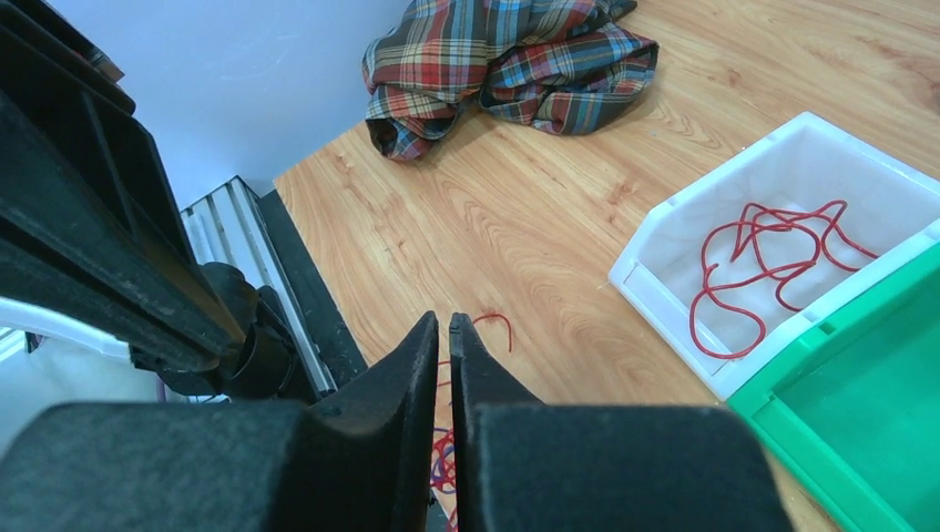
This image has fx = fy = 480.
**side-to-side offset of the white bin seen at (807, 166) from fingertips
A rough figure will do.**
Right 26 centimeters.

**side-to-side offset of the plaid cloth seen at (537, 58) from fingertips
A rough figure will do.**
Right 8 centimeters.

**Looking at this photo, what's the depth of the white bin? A rough figure will do.**
About 36 centimeters.

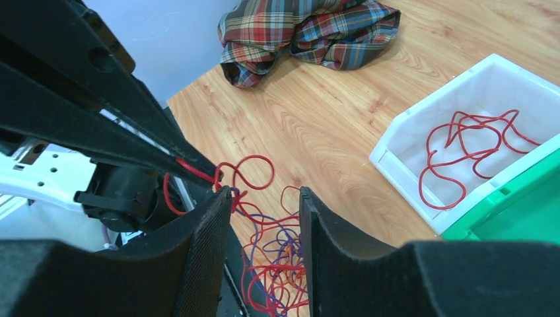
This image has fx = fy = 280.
**side-to-side offset of the white bin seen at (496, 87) from fingertips
A rough figure will do.**
Right 27 centimeters.

**side-to-side offset of the plaid cloth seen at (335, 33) from fingertips
A rough figure will do.**
Right 10 centimeters.

**Looking at this photo, what's the depth of the plaid cloth? A rough figure will do.**
About 46 centimeters.

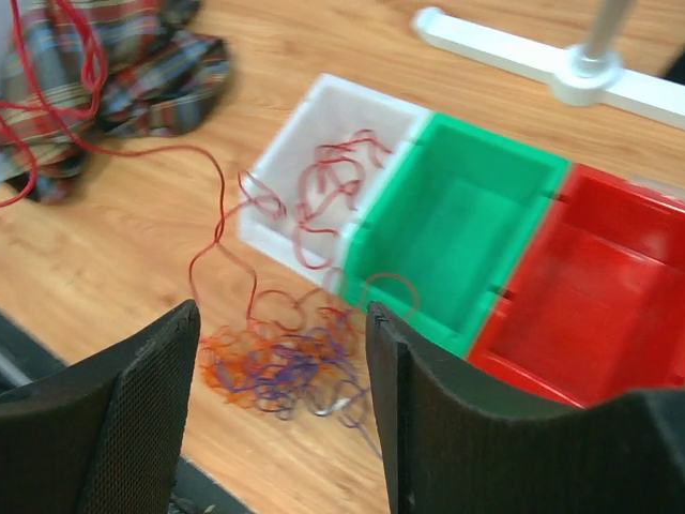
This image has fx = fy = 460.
**side-to-side offset of the white stand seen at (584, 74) from fingertips
A rough figure will do.**
Right 27 centimeters.

**Looking at this photo, what's the depth of the white stand? A rough figure will do.**
About 43 centimeters.

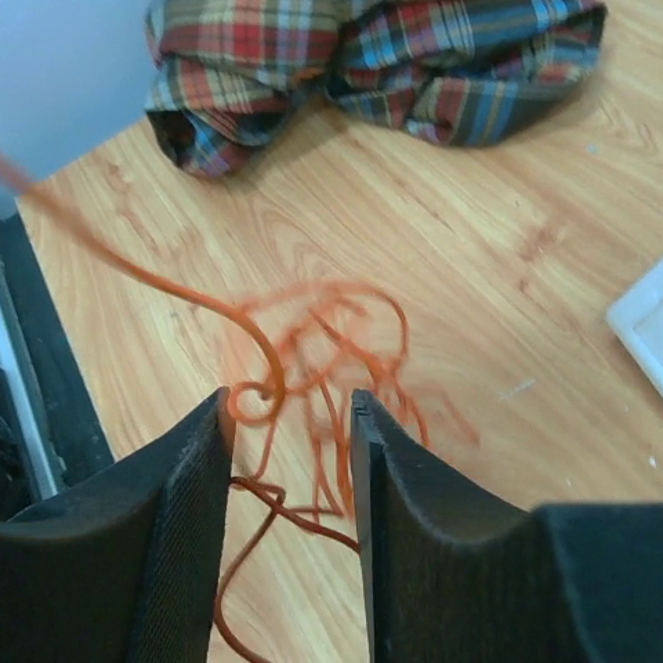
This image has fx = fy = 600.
**side-to-side offset of the plaid cloth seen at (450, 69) from fingertips
A rough figure will do.**
Right 9 centimeters.

**Looking at this photo, what's the depth of the plaid cloth? A rough figure will do.**
About 40 centimeters.

